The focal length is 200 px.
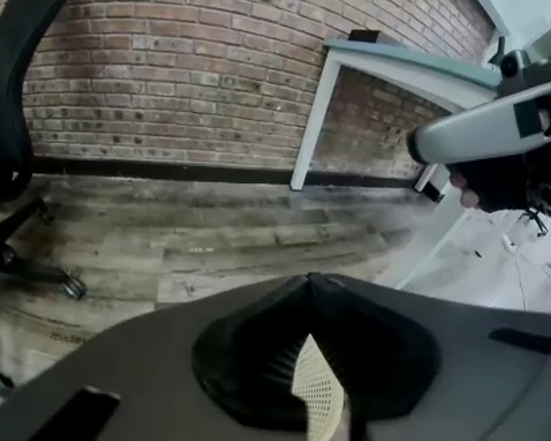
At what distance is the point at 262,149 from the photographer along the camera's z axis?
37.02 inches

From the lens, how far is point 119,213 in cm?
74.9

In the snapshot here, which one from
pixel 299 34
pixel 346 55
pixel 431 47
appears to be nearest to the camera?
pixel 346 55

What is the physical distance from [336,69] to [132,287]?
3.573 feet

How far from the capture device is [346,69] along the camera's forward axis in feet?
2.331

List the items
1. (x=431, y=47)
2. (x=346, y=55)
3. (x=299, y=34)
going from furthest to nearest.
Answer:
1. (x=431, y=47)
2. (x=299, y=34)
3. (x=346, y=55)

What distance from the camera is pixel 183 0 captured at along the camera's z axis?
0.429 meters

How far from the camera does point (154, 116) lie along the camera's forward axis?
72.5 cm

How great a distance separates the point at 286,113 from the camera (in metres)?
0.832

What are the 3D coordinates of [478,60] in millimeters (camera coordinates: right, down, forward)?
(1374, -1021, 680)

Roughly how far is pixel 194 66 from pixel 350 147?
0.881m

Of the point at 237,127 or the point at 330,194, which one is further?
the point at 330,194

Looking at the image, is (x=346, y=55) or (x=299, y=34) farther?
(x=299, y=34)

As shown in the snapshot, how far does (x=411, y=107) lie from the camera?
900 millimetres

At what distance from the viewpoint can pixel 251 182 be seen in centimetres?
105.5

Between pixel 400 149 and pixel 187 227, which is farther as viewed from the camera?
pixel 400 149

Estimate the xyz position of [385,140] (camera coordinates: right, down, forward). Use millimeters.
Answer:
(672, -468, 1055)

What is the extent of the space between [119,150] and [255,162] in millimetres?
648

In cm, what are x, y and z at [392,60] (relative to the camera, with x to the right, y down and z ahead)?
(28.6, -38.9, 34.9)

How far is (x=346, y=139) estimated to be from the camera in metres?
0.997

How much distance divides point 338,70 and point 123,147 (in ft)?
3.337

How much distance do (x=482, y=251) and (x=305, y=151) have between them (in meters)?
1.401

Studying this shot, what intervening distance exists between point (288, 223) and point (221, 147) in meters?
0.466
